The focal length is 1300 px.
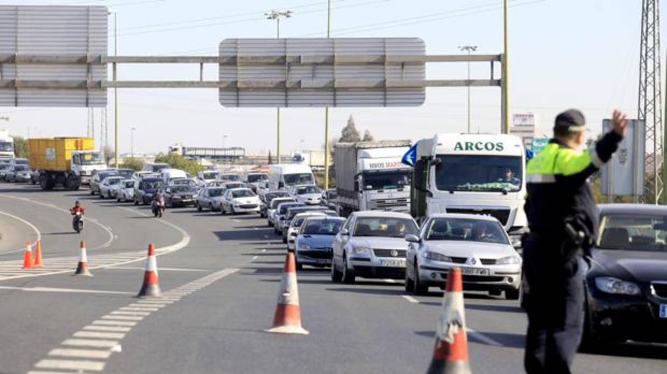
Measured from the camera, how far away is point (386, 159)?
4778 centimetres

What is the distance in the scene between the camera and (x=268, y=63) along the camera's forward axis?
4150 cm

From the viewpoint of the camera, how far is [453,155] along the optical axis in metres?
30.5

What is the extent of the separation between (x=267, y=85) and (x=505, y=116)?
7.63m

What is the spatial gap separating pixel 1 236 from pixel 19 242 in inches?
165

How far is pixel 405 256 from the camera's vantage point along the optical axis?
86.3ft

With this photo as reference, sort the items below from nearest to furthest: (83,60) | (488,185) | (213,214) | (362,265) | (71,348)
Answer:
(71,348), (362,265), (488,185), (83,60), (213,214)

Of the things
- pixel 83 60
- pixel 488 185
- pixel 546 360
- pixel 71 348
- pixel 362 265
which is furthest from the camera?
pixel 83 60

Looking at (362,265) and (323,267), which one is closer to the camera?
(362,265)

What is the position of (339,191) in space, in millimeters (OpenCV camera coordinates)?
(256, 167, 53906)

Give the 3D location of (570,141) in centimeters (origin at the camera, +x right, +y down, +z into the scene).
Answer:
(150, -29, 822)

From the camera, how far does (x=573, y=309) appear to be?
26.6ft

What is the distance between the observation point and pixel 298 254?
3397cm

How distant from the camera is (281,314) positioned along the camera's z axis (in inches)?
550

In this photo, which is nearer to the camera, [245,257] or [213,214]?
[245,257]

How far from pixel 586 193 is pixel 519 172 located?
74.1 feet

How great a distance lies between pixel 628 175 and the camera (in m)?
35.0

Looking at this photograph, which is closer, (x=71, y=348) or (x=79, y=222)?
(x=71, y=348)

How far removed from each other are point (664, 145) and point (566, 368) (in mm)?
27309

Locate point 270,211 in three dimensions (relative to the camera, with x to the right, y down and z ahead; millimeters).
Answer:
(-3012, 1202, 62562)

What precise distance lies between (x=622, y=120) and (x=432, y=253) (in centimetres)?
1406

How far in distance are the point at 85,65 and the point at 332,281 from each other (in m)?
16.6

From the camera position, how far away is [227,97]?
136 ft
